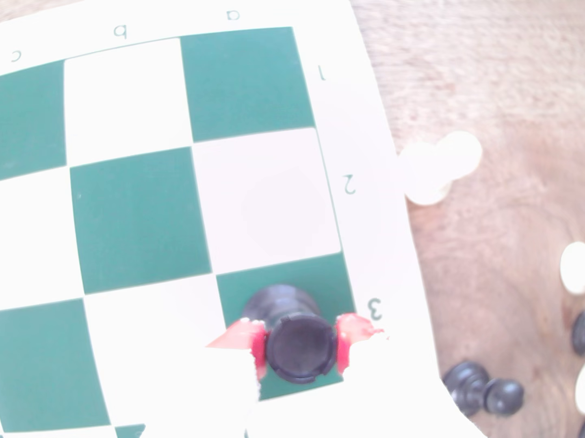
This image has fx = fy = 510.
- Which is the far one, point (241, 44) or point (542, 117)?
- point (542, 117)
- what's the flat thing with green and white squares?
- a chessboard
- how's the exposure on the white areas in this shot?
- The white areas are overexposed and washed out.
- distance the rook at pixel (298, 349) and point (354, 83)
- around 8.8 centimeters
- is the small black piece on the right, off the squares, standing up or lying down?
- lying down
- i need the depth for point (354, 83)
- around 15.6 centimeters
- Compute the depth of the rook at pixel (298, 349) in camera coordinates.
- around 11.1 centimeters
